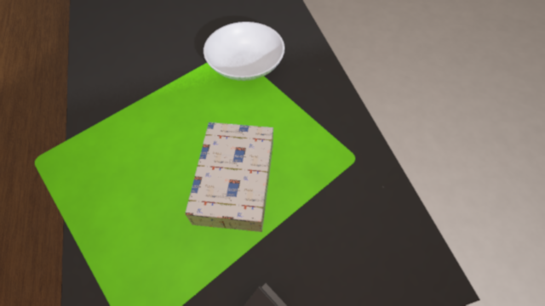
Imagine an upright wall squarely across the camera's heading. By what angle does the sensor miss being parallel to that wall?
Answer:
59 deg
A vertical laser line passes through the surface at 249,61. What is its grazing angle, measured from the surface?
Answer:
90 deg
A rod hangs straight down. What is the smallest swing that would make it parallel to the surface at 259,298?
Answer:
54 deg
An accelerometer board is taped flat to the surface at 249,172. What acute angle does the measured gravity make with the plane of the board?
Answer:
90 deg
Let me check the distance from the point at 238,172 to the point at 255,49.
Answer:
12.9 in
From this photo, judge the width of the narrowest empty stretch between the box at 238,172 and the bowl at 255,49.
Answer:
4.5 in
